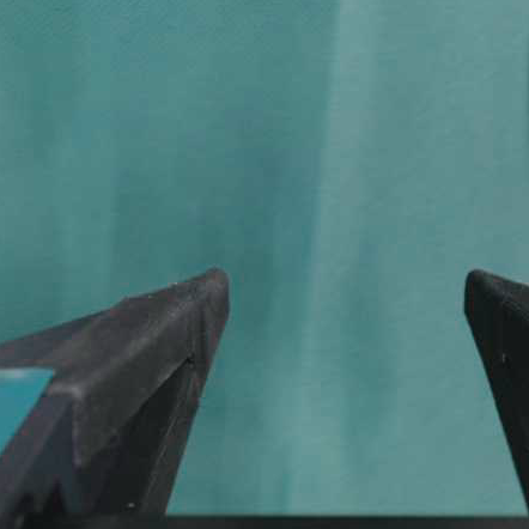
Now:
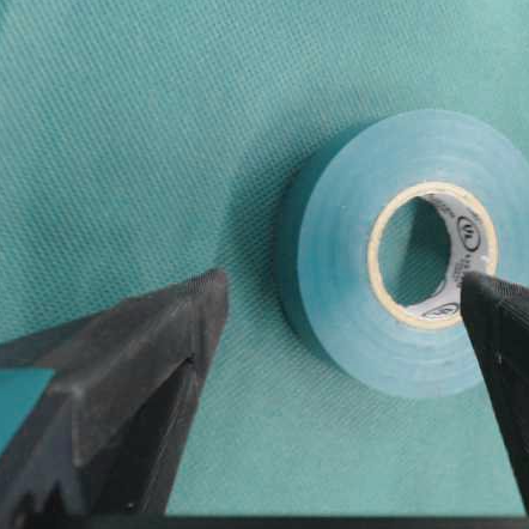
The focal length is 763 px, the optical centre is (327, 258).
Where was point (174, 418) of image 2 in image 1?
on the gripper
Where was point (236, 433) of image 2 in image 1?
out of view
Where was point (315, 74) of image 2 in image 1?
out of view
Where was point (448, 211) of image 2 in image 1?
out of view
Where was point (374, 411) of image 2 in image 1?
out of view
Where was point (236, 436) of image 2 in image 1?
out of view
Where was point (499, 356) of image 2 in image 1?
on the gripper
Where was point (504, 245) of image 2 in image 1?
out of view
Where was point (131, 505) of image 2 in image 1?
on the gripper
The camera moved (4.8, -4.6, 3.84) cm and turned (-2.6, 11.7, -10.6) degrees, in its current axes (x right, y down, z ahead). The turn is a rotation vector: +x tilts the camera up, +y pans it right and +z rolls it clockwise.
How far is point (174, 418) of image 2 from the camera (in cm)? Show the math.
In image 1: it moves with the camera, so can't triangulate
Estimated depth ≈ 13.6 cm
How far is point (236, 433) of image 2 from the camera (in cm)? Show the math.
In image 1: out of view, so can't triangulate
Estimated depth ≈ 19.0 cm
